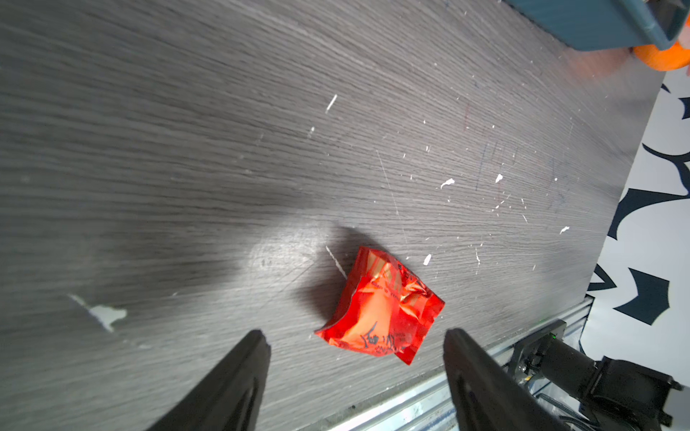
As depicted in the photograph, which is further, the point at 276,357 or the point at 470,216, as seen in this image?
the point at 470,216

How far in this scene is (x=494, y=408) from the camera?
0.065m

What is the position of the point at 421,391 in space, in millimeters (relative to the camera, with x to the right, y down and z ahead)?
(75, 162, 240)

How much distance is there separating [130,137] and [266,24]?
0.219 ft

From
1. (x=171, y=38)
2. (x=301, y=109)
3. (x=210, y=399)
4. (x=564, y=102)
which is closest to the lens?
(x=210, y=399)

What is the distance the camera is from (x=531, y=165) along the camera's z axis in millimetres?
250

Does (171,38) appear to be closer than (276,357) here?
Yes

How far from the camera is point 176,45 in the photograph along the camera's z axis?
0.286ft

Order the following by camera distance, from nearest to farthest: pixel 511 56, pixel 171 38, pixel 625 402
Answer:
pixel 171 38
pixel 511 56
pixel 625 402

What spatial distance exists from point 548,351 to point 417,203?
0.403 m

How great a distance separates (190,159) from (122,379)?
0.304 ft

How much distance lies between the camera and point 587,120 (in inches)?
11.88

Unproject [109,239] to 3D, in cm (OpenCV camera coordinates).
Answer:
(-8.8, 0.8, 9.2)

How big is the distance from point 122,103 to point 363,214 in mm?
116

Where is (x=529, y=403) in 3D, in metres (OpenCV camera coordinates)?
(0.046, 0.044, 0.061)

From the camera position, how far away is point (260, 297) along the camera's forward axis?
129mm

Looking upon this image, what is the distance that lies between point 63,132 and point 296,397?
0.554 feet

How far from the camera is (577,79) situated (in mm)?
258

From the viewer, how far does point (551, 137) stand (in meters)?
0.259

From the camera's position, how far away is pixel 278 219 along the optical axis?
123 mm

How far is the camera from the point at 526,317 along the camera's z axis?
0.359 m

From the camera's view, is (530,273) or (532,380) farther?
(532,380)

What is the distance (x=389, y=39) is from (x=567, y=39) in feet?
0.650
